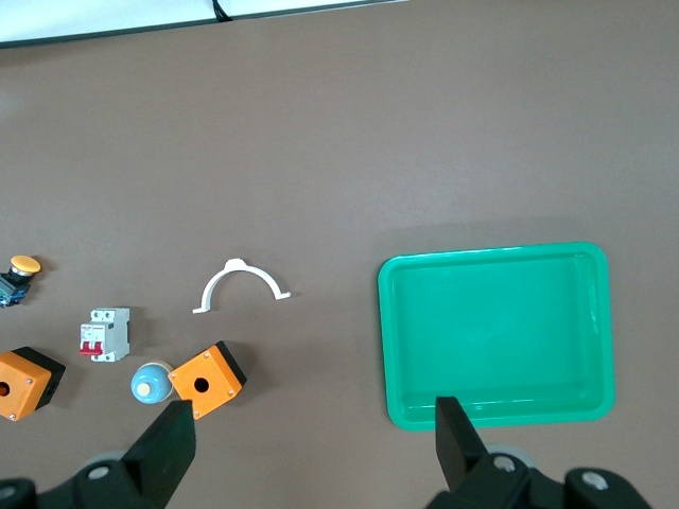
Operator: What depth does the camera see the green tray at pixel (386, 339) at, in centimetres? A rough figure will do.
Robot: Somewhere near 61 centimetres.
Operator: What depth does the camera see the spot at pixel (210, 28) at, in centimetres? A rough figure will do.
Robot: Somewhere near 62 centimetres.
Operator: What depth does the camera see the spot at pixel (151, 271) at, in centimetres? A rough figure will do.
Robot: Somewhere near 65 centimetres.
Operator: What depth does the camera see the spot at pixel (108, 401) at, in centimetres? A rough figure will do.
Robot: Somewhere near 66 centimetres.
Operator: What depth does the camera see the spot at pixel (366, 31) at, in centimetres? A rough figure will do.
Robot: Somewhere near 61 centimetres.
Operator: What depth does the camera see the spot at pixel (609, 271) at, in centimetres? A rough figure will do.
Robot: Somewhere near 61 centimetres.
